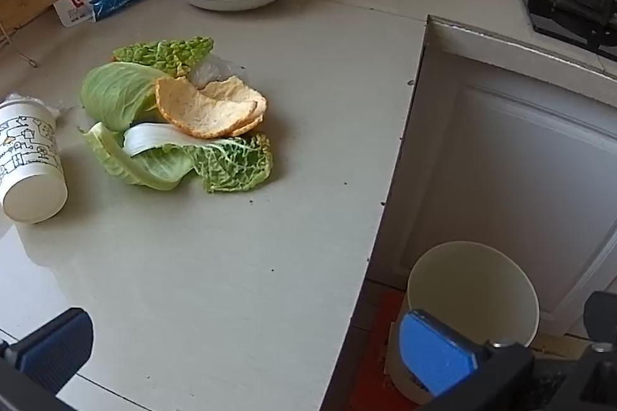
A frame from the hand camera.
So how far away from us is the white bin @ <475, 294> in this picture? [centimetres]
84.6 centimetres

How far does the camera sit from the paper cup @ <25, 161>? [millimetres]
324 millimetres

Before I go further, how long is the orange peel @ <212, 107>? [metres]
0.095 metres

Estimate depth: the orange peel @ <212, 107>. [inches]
16.4 inches

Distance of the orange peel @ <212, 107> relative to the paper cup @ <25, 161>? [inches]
6.8 inches

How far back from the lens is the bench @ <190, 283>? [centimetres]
31.7 centimetres

